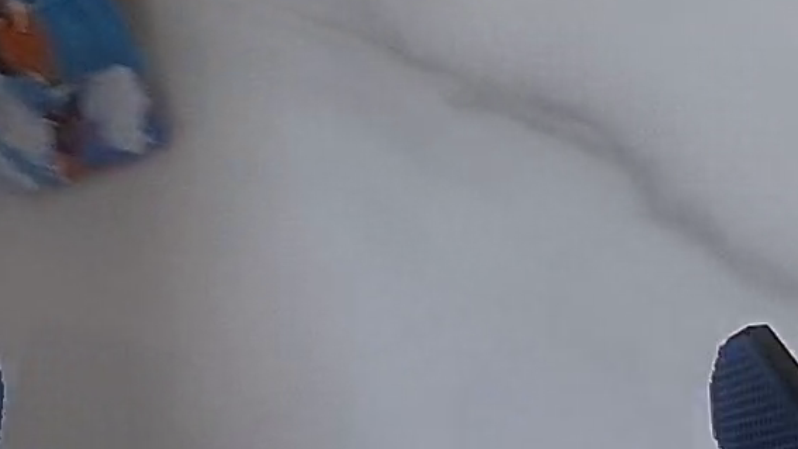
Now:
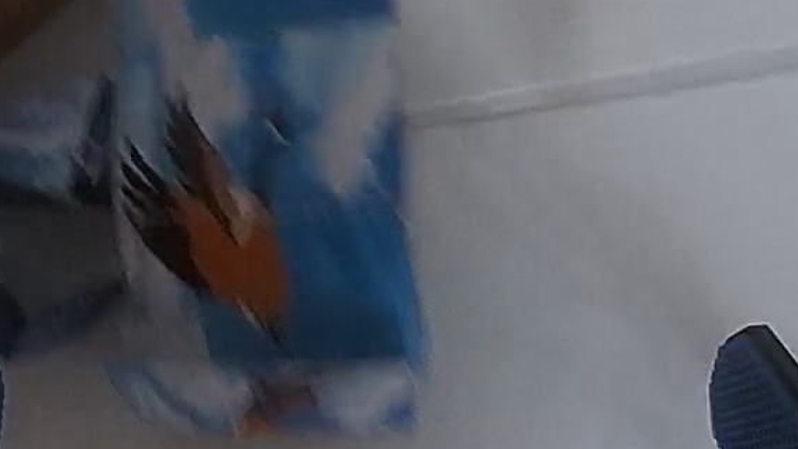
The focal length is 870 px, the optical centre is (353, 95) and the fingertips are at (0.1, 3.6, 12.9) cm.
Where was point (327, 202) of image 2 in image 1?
out of view
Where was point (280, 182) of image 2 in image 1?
out of view
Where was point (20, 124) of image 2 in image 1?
out of view
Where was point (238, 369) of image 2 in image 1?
[37, 112]
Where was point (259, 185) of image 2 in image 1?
out of view
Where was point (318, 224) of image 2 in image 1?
[59, 1]
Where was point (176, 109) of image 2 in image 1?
out of view
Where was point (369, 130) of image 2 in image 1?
out of view
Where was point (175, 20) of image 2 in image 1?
out of view
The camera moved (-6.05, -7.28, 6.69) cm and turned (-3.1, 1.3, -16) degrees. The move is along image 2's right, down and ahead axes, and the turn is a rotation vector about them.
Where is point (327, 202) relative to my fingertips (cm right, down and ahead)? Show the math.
In image 1: out of view, so can't triangulate
Estimated depth ≈ 13.5 cm
Right of the camera = (x - centre x) × depth / focal length = (327 - 353) × 13.5 / 870 = -0.4 cm
Down from the camera = (y - centre y) × depth / focal length = (202 - 95) × 13.5 / 870 = 1.7 cm
Offset = (right, down, depth) - fingertips = (-0.4, 1.7, 13.5) - (0.1, 3.6, 12.9) = (-0.5, -1.9, 0.6) cm
Between the fingers? maybe
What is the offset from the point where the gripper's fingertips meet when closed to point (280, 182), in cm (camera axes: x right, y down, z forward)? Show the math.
In image 1: out of view, so can't triangulate
Estimated depth ≈ 13.6 cm
Right of the camera = (x - centre x) × depth / focal length = (280 - 353) × 13.6 / 870 = -1.1 cm
Down from the camera = (y - centre y) × depth / focal length = (182 - 95) × 13.6 / 870 = 1.4 cm
Offset = (right, down, depth) - fingertips = (-1.1, 1.4, 13.6) - (0.1, 3.6, 12.9) = (-1.2, -2.2, 0.7) cm
Between the fingers? no
